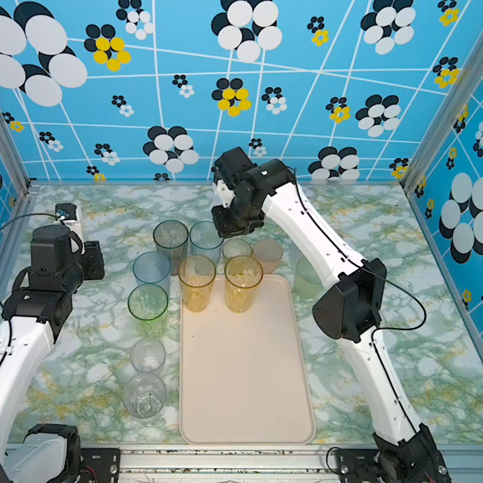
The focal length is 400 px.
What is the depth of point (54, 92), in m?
1.03
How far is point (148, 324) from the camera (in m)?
0.82
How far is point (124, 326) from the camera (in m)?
0.94
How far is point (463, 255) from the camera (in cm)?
101.9
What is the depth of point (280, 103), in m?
1.07
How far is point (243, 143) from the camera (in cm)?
116.9
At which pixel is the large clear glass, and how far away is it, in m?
(144, 394), 0.838 m
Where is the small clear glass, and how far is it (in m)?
(146, 354), 0.890 m
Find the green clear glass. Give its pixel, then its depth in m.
(147, 304), 0.908 m
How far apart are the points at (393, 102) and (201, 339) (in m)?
0.78
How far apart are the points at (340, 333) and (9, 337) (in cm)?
47.9
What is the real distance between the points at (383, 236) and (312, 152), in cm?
30.8
